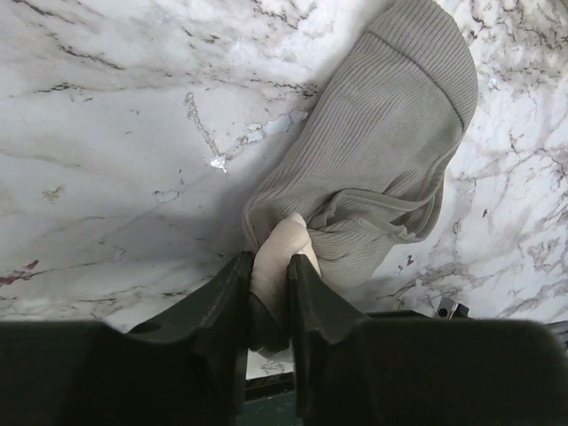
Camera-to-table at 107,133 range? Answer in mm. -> 117
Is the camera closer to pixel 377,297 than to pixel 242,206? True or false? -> False.
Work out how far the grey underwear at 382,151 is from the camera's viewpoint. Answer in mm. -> 166
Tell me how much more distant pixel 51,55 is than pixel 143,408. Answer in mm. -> 51
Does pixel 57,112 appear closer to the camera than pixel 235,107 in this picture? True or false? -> True.
